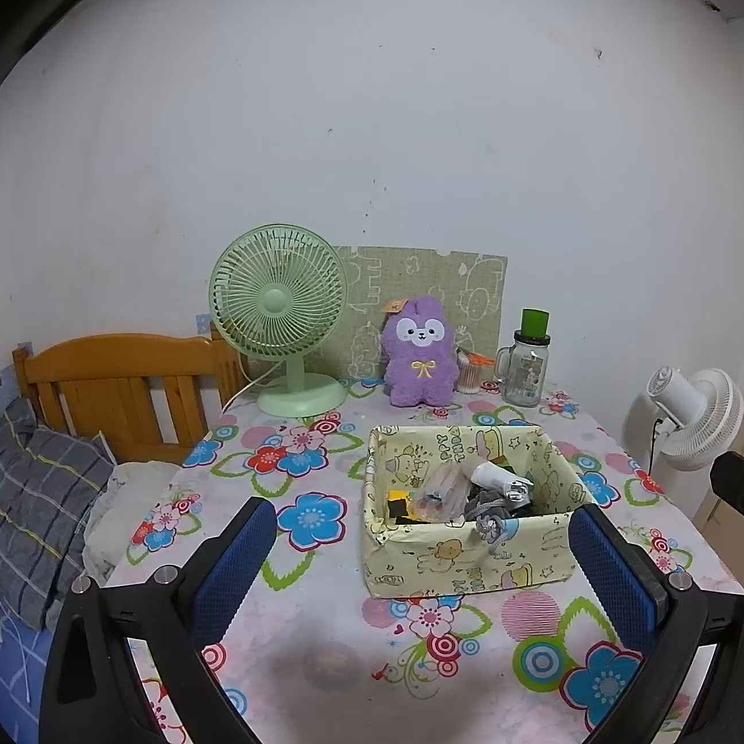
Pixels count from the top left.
Quick one: tapping the green desk fan at 279,283 to move it farther from the purple plush toy at 422,370. right or left side, as seen in the image?
Answer:
right
Suppose the purple plush toy at 422,370 got nudged directly away from the green desk fan at 279,283. Would it move to the left or right in the image?
Answer:
right
